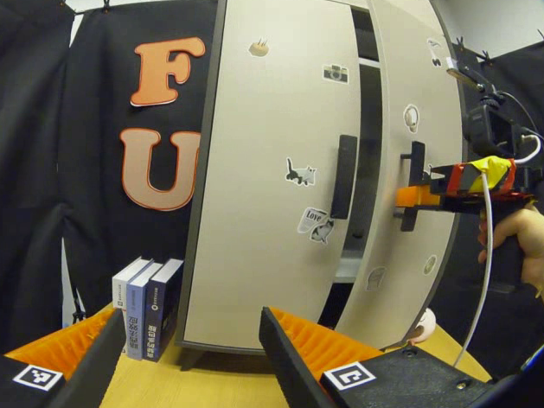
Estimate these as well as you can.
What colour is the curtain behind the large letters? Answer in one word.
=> Black
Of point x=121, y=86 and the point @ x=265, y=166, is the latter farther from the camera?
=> nope
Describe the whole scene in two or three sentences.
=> A tall, pale cabinet with dark handles and several stickers stands on a yellowish surface, with one door partly open. Books stand upright to its left, in front of a black curtain with large letters on it. On the right, a hand holds a gripper device at one of the door handles, and the jaws of the camera's own gripper show at the bottom.
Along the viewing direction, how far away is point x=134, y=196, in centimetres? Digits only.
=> 98.2
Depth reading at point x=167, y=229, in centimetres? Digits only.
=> 102.4
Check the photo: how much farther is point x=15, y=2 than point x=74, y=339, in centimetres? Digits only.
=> 26.4
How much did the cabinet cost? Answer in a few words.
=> Can't tell from the photo.
